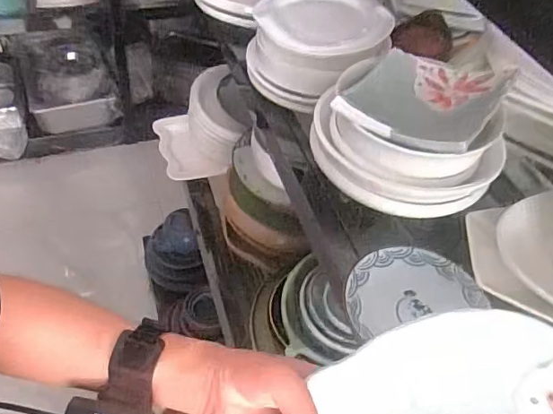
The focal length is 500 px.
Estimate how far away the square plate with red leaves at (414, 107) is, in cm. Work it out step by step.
Edges: (339, 83), (493, 114)
Actual size: about 20.2 cm
Apparent size = sqrt((493 - 339)^2 + (114 - 83)^2) = 157 px
Depth = focal length * actual size / apparent size = 500 * 20.2 / 157 = 64.3 cm
